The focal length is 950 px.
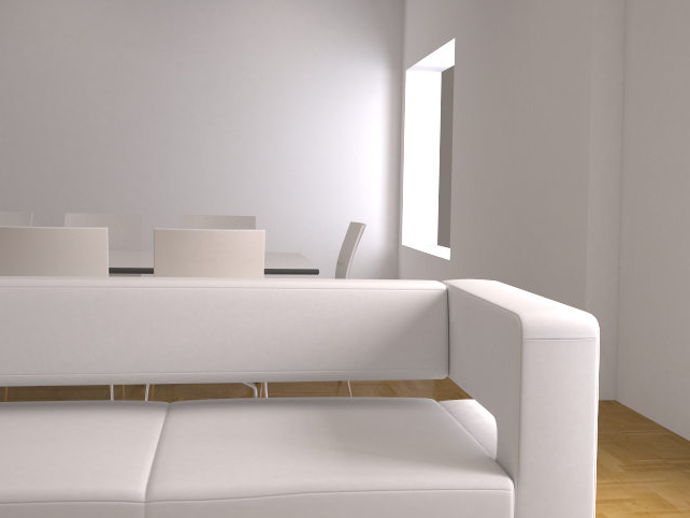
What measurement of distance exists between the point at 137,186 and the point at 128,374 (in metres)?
8.15

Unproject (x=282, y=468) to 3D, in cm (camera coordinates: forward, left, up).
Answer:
(203, 13, -43)

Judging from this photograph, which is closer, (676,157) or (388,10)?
(676,157)

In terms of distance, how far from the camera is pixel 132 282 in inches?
100

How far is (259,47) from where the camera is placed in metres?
10.4

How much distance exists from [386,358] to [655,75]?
2760 mm

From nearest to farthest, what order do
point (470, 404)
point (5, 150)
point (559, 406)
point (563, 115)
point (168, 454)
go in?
point (559, 406), point (168, 454), point (470, 404), point (563, 115), point (5, 150)

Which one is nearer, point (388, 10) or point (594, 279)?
point (594, 279)

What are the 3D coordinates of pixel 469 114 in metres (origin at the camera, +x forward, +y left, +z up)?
(7.62, -1.00, 1.17)

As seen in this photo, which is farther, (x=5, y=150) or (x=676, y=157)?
(x=5, y=150)

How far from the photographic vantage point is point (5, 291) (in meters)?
2.49

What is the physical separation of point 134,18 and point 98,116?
1119 mm

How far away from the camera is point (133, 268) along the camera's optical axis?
4.55 m

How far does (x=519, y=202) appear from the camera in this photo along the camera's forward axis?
6.26 metres

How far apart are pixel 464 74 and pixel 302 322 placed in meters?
5.58

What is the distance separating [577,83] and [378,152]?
18.3ft

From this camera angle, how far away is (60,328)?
2.49m

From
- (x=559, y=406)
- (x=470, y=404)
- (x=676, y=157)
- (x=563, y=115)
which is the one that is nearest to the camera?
(x=559, y=406)

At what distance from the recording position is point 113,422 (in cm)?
239

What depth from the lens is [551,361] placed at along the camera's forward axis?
2.00 m

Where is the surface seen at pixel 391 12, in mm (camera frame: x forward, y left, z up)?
(10590, -524, 2778)

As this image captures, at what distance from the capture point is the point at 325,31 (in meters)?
10.5

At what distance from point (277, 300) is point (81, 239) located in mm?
1799
